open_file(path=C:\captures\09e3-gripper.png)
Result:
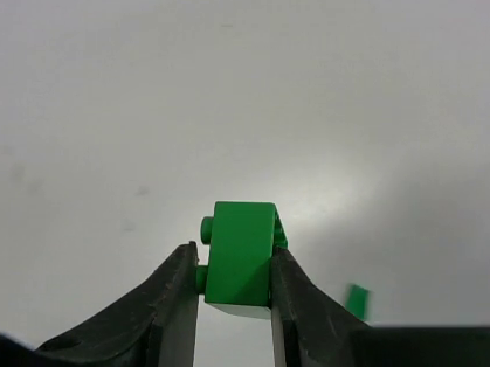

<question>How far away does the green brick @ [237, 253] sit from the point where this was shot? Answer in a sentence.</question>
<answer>The green brick @ [237, 253] lies at roughly 5.3 in from the camera.</answer>
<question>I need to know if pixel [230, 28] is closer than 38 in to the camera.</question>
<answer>yes</answer>
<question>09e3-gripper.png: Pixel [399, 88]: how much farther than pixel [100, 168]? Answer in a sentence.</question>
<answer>Subtracting the depth of pixel [100, 168] from that of pixel [399, 88] gives 3.2 in.</answer>
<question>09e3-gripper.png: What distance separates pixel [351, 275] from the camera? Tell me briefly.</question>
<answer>Pixel [351, 275] sits 15.6 in from the camera.</answer>
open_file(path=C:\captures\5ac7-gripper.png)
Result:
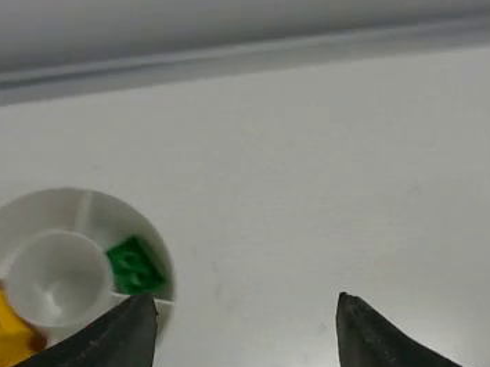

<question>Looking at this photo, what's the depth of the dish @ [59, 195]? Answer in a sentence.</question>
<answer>The distance between the camera and the dish @ [59, 195] comes out to 15.4 in.</answer>
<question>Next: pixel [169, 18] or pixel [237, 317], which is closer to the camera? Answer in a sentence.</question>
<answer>Between pixel [169, 18] and pixel [237, 317], the one more in the foreground is pixel [237, 317].</answer>
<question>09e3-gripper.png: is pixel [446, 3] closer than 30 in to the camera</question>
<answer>yes</answer>
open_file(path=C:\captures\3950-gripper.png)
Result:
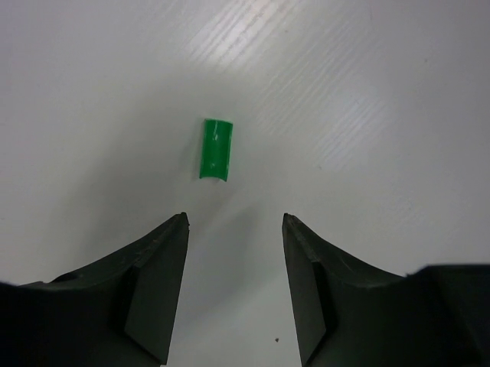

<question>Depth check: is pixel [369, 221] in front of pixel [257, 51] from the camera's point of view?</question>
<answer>no</answer>
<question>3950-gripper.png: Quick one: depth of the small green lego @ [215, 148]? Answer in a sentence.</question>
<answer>Measured from the camera, the small green lego @ [215, 148] is 6.7 in away.</answer>
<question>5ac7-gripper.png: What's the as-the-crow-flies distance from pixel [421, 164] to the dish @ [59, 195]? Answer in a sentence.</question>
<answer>Measured point to point, pixel [421, 164] and the dish @ [59, 195] are 14.0 in apart.</answer>
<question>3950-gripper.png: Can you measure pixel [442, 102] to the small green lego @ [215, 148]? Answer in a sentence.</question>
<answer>The small green lego @ [215, 148] lies at a distance from pixel [442, 102] of about 5.8 in.</answer>
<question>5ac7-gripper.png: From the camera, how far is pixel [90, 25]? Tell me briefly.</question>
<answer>The distance between the lens and pixel [90, 25] is 20.3 in.</answer>
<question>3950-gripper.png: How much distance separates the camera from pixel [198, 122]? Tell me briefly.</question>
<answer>Pixel [198, 122] sits 6.9 in from the camera.</answer>
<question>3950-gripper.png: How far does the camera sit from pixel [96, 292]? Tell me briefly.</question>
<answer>From the lens, pixel [96, 292] is about 2.4 in away.</answer>
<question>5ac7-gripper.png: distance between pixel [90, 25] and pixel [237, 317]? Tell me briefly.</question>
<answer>Pixel [90, 25] and pixel [237, 317] are 11.7 in apart.</answer>
